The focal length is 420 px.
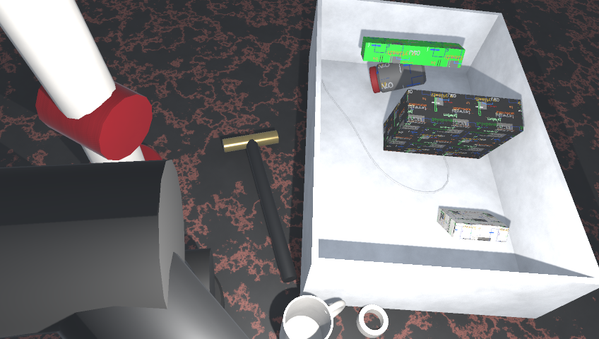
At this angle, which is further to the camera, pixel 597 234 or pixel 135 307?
pixel 597 234

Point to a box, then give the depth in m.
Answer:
(472, 225), 0.709 m

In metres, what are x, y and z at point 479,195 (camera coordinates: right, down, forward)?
(0.359, 0.053, 0.835)

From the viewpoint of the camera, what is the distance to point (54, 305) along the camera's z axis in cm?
22.3

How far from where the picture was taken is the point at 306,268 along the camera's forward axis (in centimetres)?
61.9

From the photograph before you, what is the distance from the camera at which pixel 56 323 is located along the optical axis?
0.766 feet

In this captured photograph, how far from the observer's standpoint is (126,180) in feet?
0.789

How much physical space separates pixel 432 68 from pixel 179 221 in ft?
2.896

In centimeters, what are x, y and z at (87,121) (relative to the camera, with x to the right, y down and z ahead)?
(-28.7, -6.4, 56.7)

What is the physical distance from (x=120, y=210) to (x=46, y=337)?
1.749ft

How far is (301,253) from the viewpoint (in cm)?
73.5

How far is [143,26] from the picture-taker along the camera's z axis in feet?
3.384

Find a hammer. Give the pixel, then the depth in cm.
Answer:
(265, 195), 76.4 cm

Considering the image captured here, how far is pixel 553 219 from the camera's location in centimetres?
67.0

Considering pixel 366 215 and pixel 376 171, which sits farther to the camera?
pixel 376 171

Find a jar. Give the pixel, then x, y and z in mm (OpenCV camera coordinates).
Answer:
(396, 76), at (211, -201, 909)

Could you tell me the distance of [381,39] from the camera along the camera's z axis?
0.869 metres

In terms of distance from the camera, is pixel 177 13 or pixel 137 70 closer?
pixel 137 70

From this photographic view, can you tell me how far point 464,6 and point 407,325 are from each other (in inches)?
37.04

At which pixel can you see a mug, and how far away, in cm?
[309,318], 66.9 cm

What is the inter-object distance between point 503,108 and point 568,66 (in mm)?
518
